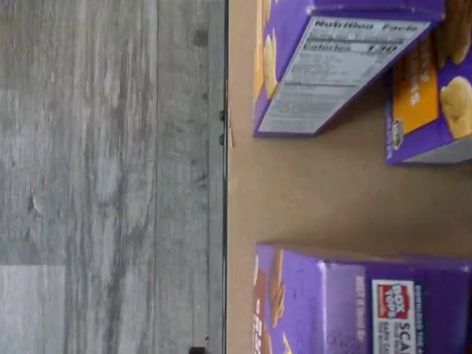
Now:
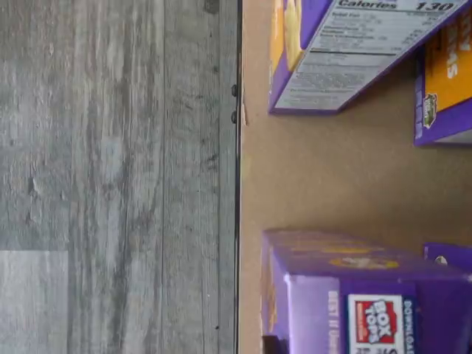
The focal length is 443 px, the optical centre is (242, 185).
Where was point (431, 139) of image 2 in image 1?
[400, 159]
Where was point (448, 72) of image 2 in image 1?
[411, 100]
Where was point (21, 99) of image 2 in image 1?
[23, 123]
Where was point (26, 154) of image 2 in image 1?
[27, 174]
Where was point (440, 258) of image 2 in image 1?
hidden
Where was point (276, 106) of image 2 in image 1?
[259, 130]
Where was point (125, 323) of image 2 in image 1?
[118, 334]
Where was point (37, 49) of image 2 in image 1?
[39, 78]
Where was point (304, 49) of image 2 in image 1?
[279, 81]
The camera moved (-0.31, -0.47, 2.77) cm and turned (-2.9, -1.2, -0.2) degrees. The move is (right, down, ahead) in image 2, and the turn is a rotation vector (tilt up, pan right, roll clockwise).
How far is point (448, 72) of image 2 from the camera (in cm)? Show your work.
Match in image 1: (411, 100)
Lens distortion: small
Without the rotation = (411, 100) rotated by (2.9, 1.2, 0.2) degrees = (424, 76)
Shift in x = 424 - 448 = -24 px
Pixels from centre = 424 - 242 = 182 px
Depth = (focal length · move right - pixels from centre · move ahead) / shift = (443 · (-0.31) - 182 · 2.77) / (-24) = (-137.33 - 504.14) / (-24) = -641.47 / (-24) = 26.7 cm
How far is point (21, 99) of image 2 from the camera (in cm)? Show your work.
Match in image 1: (23, 123)
Lens distortion: small
Without the rotation = (23, 123) rotated by (2.9, 1.2, 0.2) degrees = (33, 100)
Shift in x = 33 - 21 = 12 px
Pixels from centre = 33 - 242 = -209 px
Depth = (focal length · move right - pixels from centre · move ahead) / shift = (443 · (-0.31) - (-209) · 2.77) / 12 = (-137.33 - (-578.93)) / 12 = 441.6 / 12 = 36.8 cm
